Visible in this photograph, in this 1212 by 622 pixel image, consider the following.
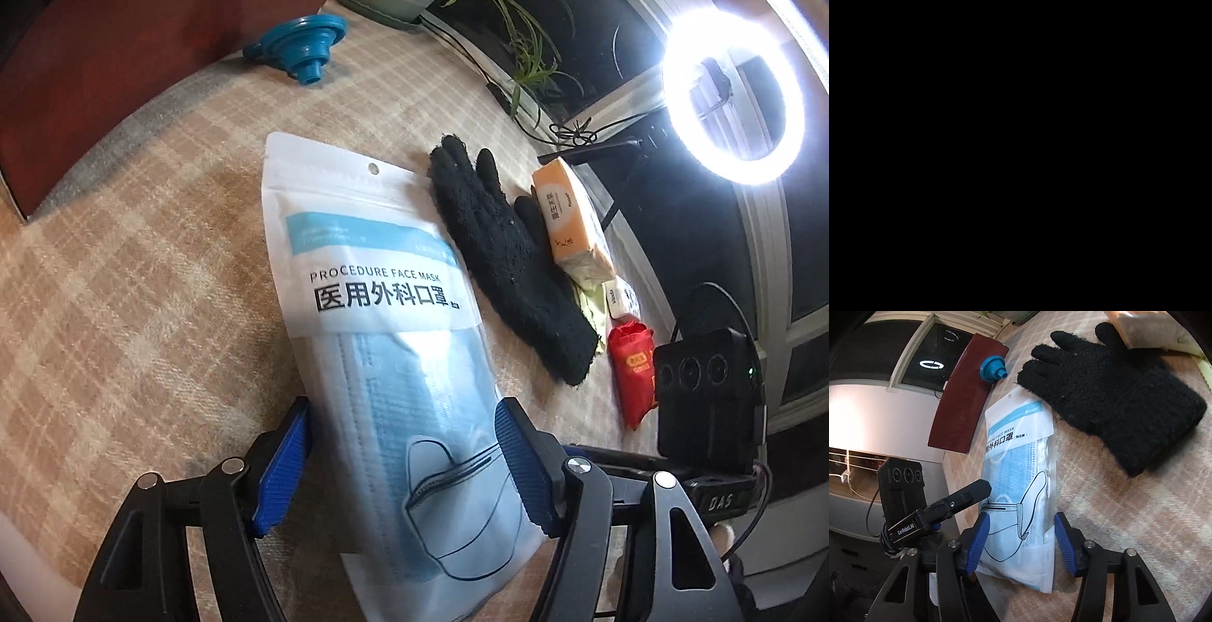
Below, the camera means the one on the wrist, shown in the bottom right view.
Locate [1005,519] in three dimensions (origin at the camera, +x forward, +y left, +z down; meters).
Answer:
(0.136, 0.015, 0.041)

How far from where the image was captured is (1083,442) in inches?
4.56

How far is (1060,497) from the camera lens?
128 mm

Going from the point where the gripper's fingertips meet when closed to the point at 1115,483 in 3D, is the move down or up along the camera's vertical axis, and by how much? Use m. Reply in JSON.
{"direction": "up", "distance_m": 0.031}

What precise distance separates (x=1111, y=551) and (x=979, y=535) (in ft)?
0.269

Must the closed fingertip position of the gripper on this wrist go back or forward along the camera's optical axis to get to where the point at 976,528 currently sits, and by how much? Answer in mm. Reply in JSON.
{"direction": "back", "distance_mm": 37}

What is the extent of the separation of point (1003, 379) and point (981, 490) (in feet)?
0.826

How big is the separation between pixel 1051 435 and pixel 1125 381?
87 mm

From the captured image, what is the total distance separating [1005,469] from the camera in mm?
148

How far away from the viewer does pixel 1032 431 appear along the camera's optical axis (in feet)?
0.481

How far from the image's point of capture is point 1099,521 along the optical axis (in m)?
0.097

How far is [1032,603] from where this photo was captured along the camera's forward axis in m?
0.128

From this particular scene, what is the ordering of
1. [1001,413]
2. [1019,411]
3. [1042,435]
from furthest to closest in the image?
[1001,413]
[1019,411]
[1042,435]

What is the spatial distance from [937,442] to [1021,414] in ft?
0.726

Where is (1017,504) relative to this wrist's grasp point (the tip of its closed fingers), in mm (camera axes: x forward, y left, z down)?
(1, 4, -12)

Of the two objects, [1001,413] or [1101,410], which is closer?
[1101,410]

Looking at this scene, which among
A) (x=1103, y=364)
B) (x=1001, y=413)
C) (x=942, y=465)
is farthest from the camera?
(x=942, y=465)

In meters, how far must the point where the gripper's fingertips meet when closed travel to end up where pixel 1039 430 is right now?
0.086

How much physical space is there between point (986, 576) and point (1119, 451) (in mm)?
270

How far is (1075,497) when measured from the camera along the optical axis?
11.7 centimetres

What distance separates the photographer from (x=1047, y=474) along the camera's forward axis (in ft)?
0.419

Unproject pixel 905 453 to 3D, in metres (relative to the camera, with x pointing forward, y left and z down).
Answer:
(0.529, 0.532, -0.107)

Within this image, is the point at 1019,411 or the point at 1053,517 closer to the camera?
the point at 1053,517

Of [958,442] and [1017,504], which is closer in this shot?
[1017,504]

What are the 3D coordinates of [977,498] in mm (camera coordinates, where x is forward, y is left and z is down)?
(135, 41, 21)

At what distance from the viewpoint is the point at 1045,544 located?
113mm

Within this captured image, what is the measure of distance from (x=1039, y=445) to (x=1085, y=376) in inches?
3.19
